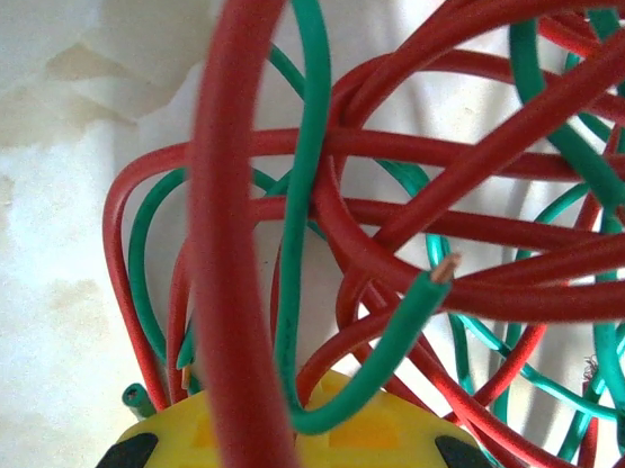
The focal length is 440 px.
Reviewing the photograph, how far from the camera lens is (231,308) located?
1.49 inches

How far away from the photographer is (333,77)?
3.98 inches

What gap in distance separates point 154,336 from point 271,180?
0.133 feet

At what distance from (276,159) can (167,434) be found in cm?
5.8

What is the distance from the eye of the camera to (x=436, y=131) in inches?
4.22

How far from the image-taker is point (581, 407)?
0.349 ft

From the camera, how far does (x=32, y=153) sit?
0.281 feet

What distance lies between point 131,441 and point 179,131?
60 mm

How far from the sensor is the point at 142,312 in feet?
0.292

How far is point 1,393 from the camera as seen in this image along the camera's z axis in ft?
0.276

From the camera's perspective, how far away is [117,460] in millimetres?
57

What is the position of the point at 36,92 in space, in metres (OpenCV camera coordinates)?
(-0.056, -0.029, 0.086)

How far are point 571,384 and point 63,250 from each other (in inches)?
4.92

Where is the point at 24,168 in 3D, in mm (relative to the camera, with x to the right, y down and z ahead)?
(-58, -13, 85)

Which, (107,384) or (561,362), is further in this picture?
(561,362)

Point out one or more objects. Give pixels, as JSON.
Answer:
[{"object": "thick red strand", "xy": [234, 291]}, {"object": "green strand", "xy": [384, 343]}]
